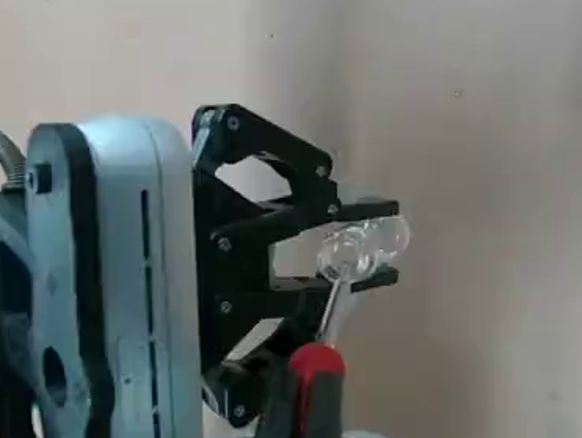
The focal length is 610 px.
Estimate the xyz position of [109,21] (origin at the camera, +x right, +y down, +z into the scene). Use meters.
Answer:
(-0.185, -0.202, 0.625)

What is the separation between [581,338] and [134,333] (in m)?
0.33

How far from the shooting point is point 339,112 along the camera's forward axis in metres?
0.47

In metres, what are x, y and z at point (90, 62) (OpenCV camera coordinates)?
(-0.211, -0.166, 0.652)

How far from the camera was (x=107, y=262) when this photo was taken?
14.3 centimetres

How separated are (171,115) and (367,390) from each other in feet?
1.02

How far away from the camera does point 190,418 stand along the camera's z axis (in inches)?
6.38

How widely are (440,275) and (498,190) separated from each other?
0.08 metres

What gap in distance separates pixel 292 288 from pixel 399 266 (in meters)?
0.21

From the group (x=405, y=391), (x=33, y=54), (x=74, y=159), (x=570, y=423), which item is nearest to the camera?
(x=74, y=159)

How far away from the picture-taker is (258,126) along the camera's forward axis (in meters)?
0.25

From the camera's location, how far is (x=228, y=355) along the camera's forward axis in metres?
0.27

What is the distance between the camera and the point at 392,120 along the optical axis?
17.61 inches

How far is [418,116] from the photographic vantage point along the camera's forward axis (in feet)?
1.43

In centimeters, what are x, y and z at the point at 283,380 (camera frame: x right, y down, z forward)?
(-0.2, 3.7, 14.4)

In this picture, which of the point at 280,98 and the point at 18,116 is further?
the point at 18,116

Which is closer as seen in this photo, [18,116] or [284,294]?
[284,294]

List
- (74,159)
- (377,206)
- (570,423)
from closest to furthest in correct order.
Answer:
1. (74,159)
2. (377,206)
3. (570,423)

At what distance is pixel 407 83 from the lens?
435 mm

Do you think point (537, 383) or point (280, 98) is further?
point (280, 98)

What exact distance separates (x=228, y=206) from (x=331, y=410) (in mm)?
130

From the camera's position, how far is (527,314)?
40.7cm
